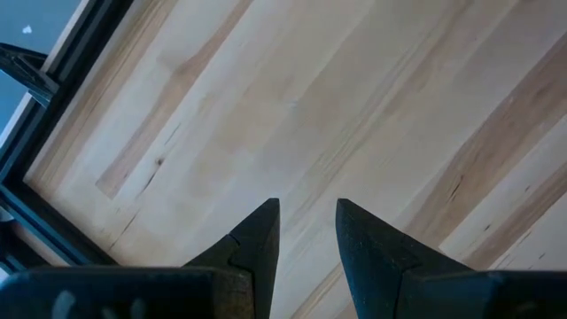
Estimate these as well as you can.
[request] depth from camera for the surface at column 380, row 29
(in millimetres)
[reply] 245 millimetres
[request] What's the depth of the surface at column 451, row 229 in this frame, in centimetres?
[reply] 25.2 centimetres
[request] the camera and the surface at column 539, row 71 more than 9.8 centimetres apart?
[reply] yes
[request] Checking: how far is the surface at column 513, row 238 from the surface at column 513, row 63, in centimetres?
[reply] 14.9 centimetres
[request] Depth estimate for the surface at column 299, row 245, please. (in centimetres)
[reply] 27.1 centimetres
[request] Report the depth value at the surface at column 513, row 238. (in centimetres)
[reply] 24.6 centimetres
